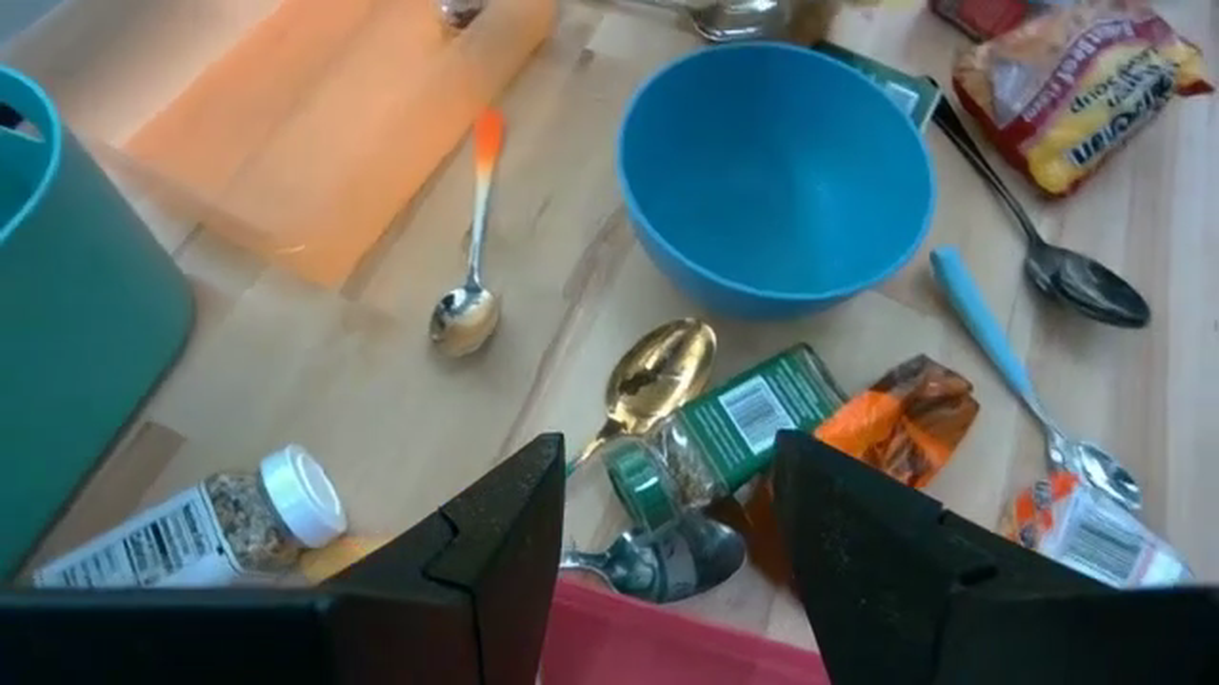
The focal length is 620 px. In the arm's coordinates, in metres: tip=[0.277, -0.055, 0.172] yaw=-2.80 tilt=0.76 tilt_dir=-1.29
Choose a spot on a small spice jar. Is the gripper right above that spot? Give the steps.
Small spice jar: at (231, 531)
Spot straight below the gripper: (617, 551)
Offset right in the image ≈ -0.153 m
Offset up in the image ≈ 0.003 m
Image right, in the arm's axes = (cos(yaw), sin(yaw)) = (cos(-2.80), sin(-2.80)) = (-0.942, -0.335)
Image up, in the arm's axes = (-sin(yaw), cos(yaw)) = (0.335, -0.942)
Move = offset right * image right + offset up * image up = -0.153 * (-0.942, -0.335) + 0.003 * (0.335, -0.942) = (0.145, 0.048) m
New position = tip + move = (0.277, -0.055) + (0.145, 0.048) = (0.422, -0.007) m
Length of the move = sqrt(0.145^2 + 0.048^2) = 0.153 m
Lined up (within 0.02 m)? 0.153 >= 0.02, so no
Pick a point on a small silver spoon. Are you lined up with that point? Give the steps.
Small silver spoon: at (661, 569)
Spot straight below the gripper: (617, 551)
Offset right in the image ≈ 0.019 m
Offset up in the image ≈ -0.008 m
Image right, in the arm's axes = (cos(yaw), sin(yaw)) = (cos(-2.80), sin(-2.80)) = (-0.942, -0.335)
Image up, in the arm's axes = (-sin(yaw), cos(yaw)) = (0.335, -0.942)
Move = offset right * image right + offset up * image up = 0.019 * (-0.942, -0.335) + (-0.008) * (0.335, -0.942) = (-0.021, 0.001) m
New position = tip + move = (0.277, -0.055) + (-0.021, 0.001) = (0.256, -0.054) m
Length of the move = sqrt((-0.021)^2 + 0.001^2) = 0.021 m
Lined up (within 0.02 m)? 0.021 >= 0.02, so no
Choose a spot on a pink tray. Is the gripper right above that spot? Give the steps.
Pink tray: at (619, 640)
Spot straight below the gripper: (617, 551)
Offset right in the image ≈ 0.001 m
Offset up in the image ≈ -0.036 m
Image right, in the arm's axes = (cos(yaw), sin(yaw)) = (cos(-2.80), sin(-2.80)) = (-0.942, -0.335)
Image up, in the arm's axes = (-sin(yaw), cos(yaw)) = (0.335, -0.942)
Move = offset right * image right + offset up * image up = 0.001 * (-0.942, -0.335) + (-0.036) * (0.335, -0.942) = (-0.013, 0.034) m
New position = tip + move = (0.277, -0.055) + (-0.013, 0.034) = (0.264, -0.021) m
Length of the move = sqrt((-0.013)^2 + 0.034^2) = 0.036 m
Lined up (within 0.02 m)? 0.036 >= 0.02, so no
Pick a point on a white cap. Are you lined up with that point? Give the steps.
White cap: at (298, 486)
Spot straight below the gripper: (617, 551)
Offset right in the image ≈ -0.131 m
Offset up in the image ≈ 0.021 m
Image right, in the arm's axes = (cos(yaw), sin(yaw)) = (cos(-2.80), sin(-2.80)) = (-0.942, -0.335)
Image up, in the arm's axes = (-sin(yaw), cos(yaw)) = (0.335, -0.942)
Move = offset right * image right + offset up * image up = -0.131 * (-0.942, -0.335) + 0.021 * (0.335, -0.942) = (0.130, 0.024) m
New position = tip + move = (0.277, -0.055) + (0.130, 0.024) = (0.407, -0.031) m
Length of the move = sqrt(0.130^2 + 0.024^2) = 0.132 m
Lined up (within 0.02 m)? 0.132 >= 0.02, so no
